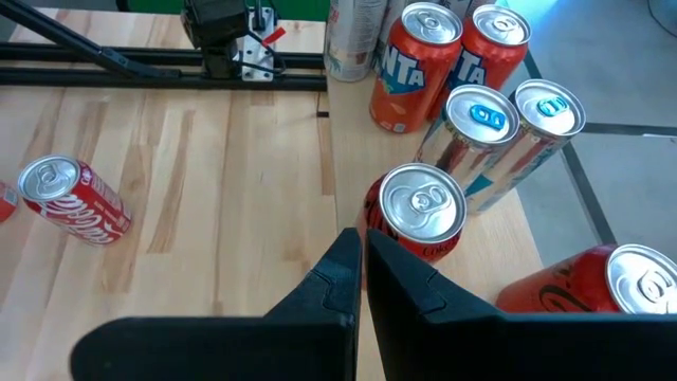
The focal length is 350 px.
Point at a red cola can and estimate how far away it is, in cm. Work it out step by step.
Location: (67, 194)
Endpoints: (27, 165), (125, 230)
Span in pixels = √((125 − 27)² + (230 − 165)²) = 118 px
Actual span ≈ 12.4 cm
Distance from the camera = focal length × actual span ÷ span in pixels = 350 × 12.4 ÷ 118 = 36.8 cm
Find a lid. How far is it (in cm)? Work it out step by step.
Location: (421, 200)
Endpoints: (381, 203), (464, 203)
Span in pixels = 464 − 381 = 83 px
Actual span ≈ 5.2 cm
Distance from the camera = focal length × actual span ÷ span in pixels = 350 × 5.2 ÷ 83 = 21.9 cm
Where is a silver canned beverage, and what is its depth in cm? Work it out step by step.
Location: (473, 130)
Endpoints: (440, 116), (499, 152)
Span in pixels = √((499 − 440)² + (152 − 116)²) = 69 px
Actual span ≈ 4.6 cm
Distance from the camera = focal length × actual span ÷ span in pixels = 350 × 4.6 ÷ 69 = 23.3 cm
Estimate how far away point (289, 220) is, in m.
0.48
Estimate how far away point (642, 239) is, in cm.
150.7
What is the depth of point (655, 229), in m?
1.54
